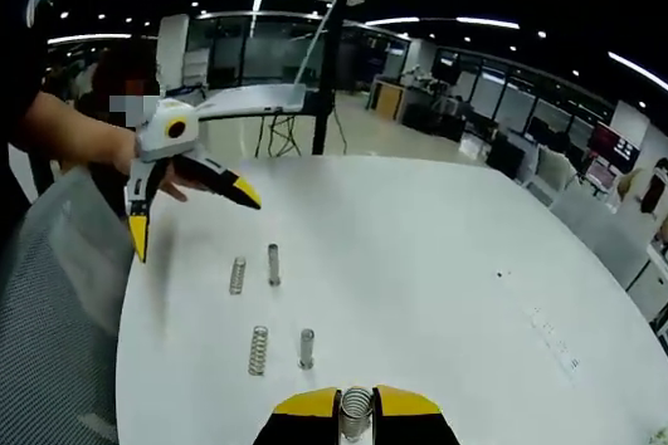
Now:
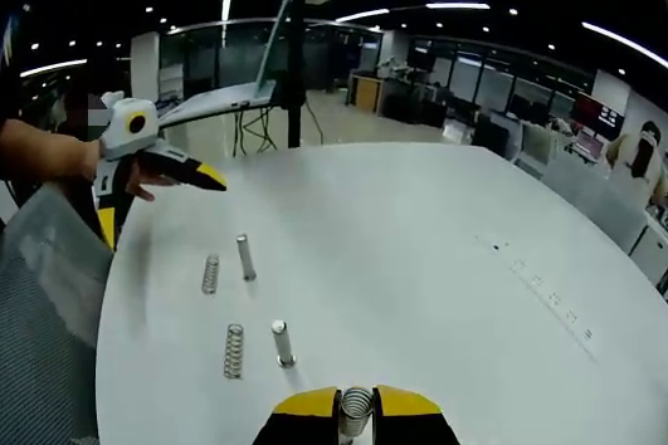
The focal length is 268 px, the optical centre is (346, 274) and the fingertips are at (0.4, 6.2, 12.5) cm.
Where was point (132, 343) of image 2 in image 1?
[156, 340]
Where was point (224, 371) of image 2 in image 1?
[249, 368]
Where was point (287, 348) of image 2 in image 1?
[309, 352]
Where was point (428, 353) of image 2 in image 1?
[431, 366]
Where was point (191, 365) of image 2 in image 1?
[216, 360]
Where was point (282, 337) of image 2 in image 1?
[308, 343]
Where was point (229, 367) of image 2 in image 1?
[254, 365]
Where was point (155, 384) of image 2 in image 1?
[179, 376]
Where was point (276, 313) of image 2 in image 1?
[298, 318]
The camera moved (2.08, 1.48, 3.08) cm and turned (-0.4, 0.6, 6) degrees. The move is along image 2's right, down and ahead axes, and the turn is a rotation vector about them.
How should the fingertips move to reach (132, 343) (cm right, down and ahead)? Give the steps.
In image 1: (156, 340)
Lens distortion: too large to triangulate
Depth by eye ≈ 21.1 cm
Right of the camera ≈ -22.9 cm
Down from the camera ≈ 7.5 cm
From the fingertips = (right, down, depth) - fingertips = (-22.9, 7.5, 21.1) - (0.4, 6.2, 12.5) = (-23.3, 1.3, 8.6) cm
Is that point where the fingertips would close? no
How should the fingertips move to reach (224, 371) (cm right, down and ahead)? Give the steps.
In image 1: (249, 368)
Lens distortion: too large to triangulate
Depth by eye ≈ 21.3 cm
Right of the camera ≈ -11.1 cm
Down from the camera ≈ 8.8 cm
From the fingertips = (right, down, depth) - fingertips = (-11.1, 8.8, 21.3) - (0.4, 6.2, 12.5) = (-11.5, 2.6, 8.8) cm
Is that point where the fingertips would close? no
